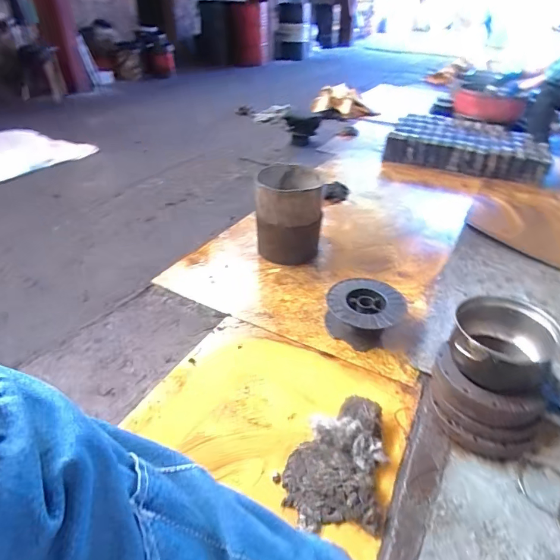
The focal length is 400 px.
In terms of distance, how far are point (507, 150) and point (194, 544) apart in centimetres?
269.4

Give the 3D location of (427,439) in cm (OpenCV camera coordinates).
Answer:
(34.4, 37.1, 93.1)

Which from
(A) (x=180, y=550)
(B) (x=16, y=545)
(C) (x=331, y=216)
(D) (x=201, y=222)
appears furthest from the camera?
(D) (x=201, y=222)

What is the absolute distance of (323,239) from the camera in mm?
1742

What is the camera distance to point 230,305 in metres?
1.407

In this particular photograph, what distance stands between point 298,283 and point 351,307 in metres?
0.316

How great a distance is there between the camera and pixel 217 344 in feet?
4.129

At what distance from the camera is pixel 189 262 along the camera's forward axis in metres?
1.697

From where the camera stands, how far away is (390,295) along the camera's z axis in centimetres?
129.3

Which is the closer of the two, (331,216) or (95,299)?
(95,299)

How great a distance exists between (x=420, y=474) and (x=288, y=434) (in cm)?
31.7

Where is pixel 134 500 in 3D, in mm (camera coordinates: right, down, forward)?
(-65, 98, 185)

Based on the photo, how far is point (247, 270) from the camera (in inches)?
61.97

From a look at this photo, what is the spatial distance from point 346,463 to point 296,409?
7.82 inches

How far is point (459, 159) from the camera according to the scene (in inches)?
92.90

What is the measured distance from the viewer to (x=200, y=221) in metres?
2.148

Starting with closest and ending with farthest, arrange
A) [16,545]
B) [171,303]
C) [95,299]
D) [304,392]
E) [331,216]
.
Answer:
1. [16,545]
2. [304,392]
3. [171,303]
4. [95,299]
5. [331,216]

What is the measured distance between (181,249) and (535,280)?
1.474m

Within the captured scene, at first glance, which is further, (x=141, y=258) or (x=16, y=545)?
(x=141, y=258)

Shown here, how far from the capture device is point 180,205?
7.505 ft

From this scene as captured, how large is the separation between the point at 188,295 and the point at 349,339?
62.6 cm

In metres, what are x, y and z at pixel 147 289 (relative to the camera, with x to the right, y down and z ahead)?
(-0.513, 0.036, 1.554)
